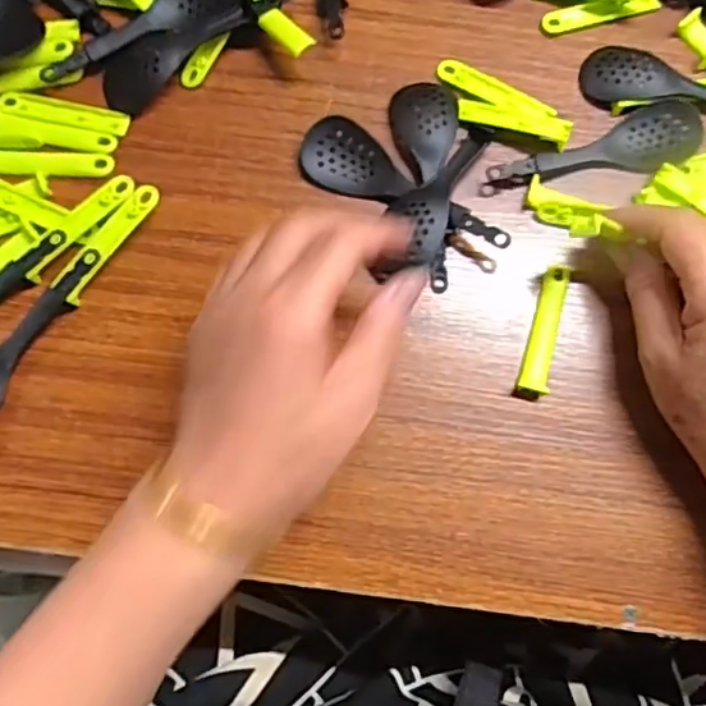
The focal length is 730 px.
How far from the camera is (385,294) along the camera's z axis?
0.320 m

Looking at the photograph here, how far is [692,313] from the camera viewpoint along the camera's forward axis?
33.9cm

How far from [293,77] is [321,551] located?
27.6 centimetres

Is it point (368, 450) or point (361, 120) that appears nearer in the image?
point (368, 450)

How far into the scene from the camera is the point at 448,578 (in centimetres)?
37.8

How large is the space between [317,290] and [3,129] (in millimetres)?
254

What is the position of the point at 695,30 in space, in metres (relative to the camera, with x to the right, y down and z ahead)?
(0.211, -0.199, 0.430)

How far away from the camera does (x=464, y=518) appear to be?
0.385m

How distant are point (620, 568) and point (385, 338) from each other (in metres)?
0.182

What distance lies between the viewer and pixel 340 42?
441 millimetres

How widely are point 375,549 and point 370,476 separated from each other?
0.121 ft

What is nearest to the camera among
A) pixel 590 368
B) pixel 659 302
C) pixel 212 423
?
pixel 212 423

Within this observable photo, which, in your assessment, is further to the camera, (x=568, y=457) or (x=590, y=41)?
(x=590, y=41)

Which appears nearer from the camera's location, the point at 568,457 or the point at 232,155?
the point at 568,457

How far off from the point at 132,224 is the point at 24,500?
6.12 inches

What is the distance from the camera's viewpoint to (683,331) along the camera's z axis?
1.150 feet

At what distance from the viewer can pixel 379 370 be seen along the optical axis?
0.314 metres

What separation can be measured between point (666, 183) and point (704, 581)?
218 millimetres

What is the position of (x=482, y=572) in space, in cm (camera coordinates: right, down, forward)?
(6.7, 11.2, 37.9)

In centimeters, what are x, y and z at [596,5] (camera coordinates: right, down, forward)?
(15.3, -21.8, 44.1)

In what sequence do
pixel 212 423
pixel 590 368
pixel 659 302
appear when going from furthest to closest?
1. pixel 590 368
2. pixel 659 302
3. pixel 212 423

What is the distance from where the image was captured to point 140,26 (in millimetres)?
438

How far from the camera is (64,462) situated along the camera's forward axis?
1.285ft
